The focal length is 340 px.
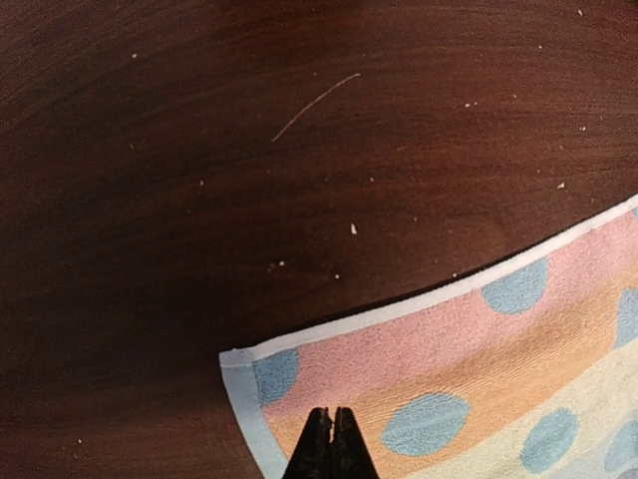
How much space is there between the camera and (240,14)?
146mm

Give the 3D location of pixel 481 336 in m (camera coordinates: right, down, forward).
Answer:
(0.075, 0.042, 0.147)

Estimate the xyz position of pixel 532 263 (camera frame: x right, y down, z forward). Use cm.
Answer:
(10.5, 0.7, 15.0)

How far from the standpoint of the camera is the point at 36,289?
0.136m

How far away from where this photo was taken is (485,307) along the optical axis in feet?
0.485

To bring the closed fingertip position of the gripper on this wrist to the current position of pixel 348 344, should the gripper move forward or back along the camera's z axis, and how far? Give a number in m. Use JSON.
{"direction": "forward", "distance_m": 0.051}

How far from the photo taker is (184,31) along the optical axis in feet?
0.474

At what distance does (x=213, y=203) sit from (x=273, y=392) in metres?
0.089

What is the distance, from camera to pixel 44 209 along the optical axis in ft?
0.452

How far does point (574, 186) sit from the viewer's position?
0.504 ft

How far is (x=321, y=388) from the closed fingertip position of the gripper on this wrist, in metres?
0.051

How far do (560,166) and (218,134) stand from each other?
18.2cm

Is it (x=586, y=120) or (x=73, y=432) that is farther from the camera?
(x=586, y=120)

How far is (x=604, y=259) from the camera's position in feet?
0.502

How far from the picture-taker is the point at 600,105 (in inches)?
6.20

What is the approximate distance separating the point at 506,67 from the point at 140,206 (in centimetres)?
20.9

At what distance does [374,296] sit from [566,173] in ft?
0.432

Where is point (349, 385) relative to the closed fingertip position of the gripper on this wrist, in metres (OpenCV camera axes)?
(0.009, 0.009, 0.050)

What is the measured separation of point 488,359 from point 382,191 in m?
0.098

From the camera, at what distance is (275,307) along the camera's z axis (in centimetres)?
14.3

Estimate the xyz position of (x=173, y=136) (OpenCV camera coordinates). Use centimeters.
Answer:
(-7.3, -5.4, 14.3)

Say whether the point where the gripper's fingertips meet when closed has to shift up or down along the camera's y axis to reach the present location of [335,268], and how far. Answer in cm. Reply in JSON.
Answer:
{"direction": "up", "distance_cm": 4.5}

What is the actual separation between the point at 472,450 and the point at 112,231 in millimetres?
215
